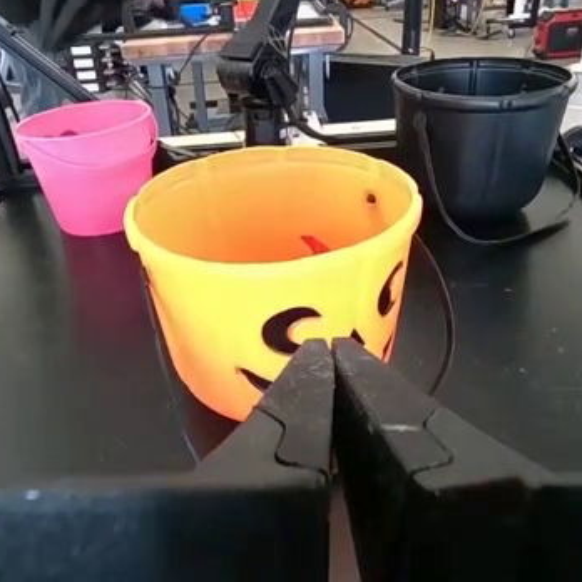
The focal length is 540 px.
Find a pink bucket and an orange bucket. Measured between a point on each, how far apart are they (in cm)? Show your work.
Pink bucket: at (67, 139), depth ≈ 53.0 cm
Orange bucket: at (271, 228), depth ≈ 41.0 cm
Gap in the image plane ≈ 22.3 cm
Depth gap = 53.0 - 41.0 = 12.0 cm
Total distance = sqrt(gap in the image plane^2 + depth gap^2) = sqrt(22.3^2 + 12.0^2) = 25.3 cm
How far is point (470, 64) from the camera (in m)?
0.608
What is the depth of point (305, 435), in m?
0.067
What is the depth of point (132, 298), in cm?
48.9
